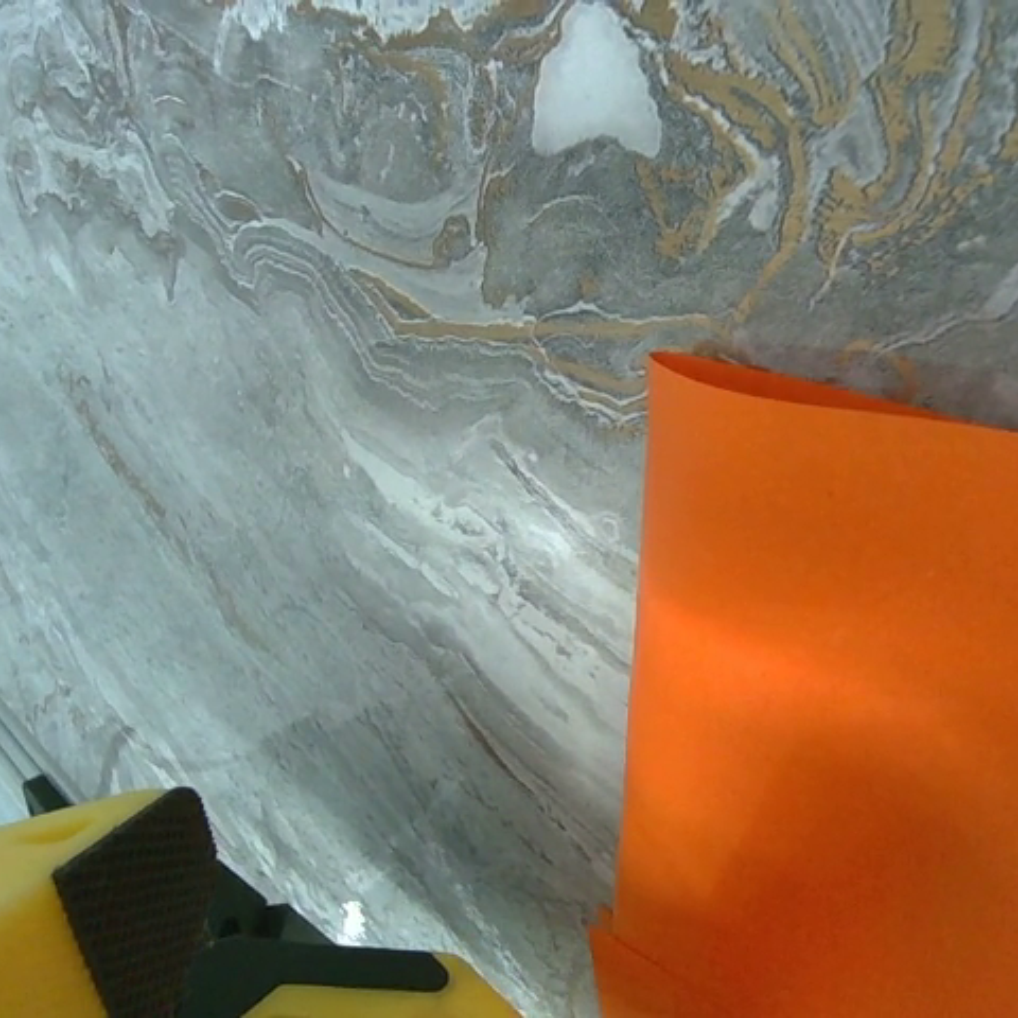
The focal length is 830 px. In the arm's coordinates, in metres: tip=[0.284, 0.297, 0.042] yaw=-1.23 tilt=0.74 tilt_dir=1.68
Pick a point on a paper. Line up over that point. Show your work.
Paper: pixel (934, 698)
Where the gripper would land: (726, 732)
Offset right in the picture ≈ 0.026 m
Offset up in the picture ≈ 0.014 m
Picture right, in the arm's axes = (cos(yaw), sin(yaw)) = (cos(-1.23), sin(-1.23)) = (0.334, -0.942)
Picture up, in the arm's axes = (-sin(yaw), cos(yaw)) = (0.942, 0.334)
Move = offset right * picture right + offset up * picture up = 0.026 * (0.334, -0.942) + 0.014 * (0.942, 0.334) = (0.022, -0.020) m
Target = tip + move = (0.284, 0.297) + (0.022, -0.020) = (0.306, 0.277) m
Length of the move = sqrt(0.022^2 + (-0.020)^2) = 0.030 m
Lined up before the move (within 0.02 m)? 0.030 >= 0.02, so no
